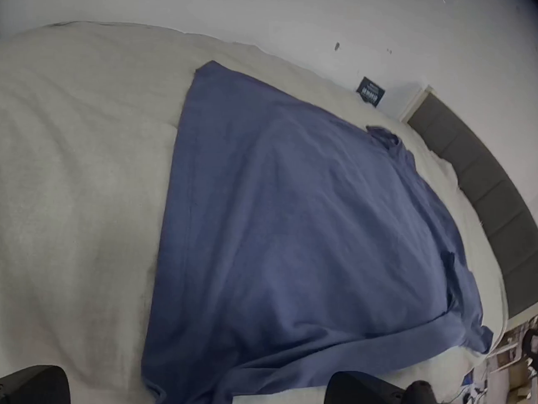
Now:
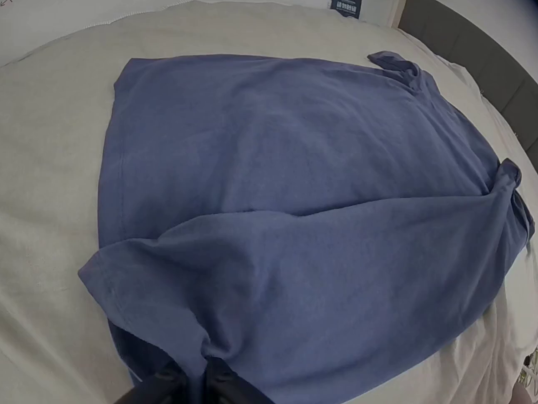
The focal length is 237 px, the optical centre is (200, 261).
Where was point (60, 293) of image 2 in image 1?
[138, 142]
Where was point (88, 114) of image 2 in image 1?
[174, 77]
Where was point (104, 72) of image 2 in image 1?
[184, 61]
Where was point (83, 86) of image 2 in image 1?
[168, 62]
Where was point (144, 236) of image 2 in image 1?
[208, 136]
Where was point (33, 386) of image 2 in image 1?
[81, 185]
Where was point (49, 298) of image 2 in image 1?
[127, 142]
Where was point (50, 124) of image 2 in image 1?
[142, 70]
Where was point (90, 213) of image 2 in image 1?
[172, 118]
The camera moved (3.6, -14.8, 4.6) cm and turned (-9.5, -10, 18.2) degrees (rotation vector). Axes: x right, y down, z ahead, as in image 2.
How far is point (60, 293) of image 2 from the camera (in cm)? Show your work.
Match in image 1: (138, 142)
Lens distortion: too large to triangulate
Depth by eye ≈ 14.6 cm
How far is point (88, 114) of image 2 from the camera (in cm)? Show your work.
Match in image 1: (174, 77)
Lens distortion: too large to triangulate
Depth by eye ≈ 21.0 cm
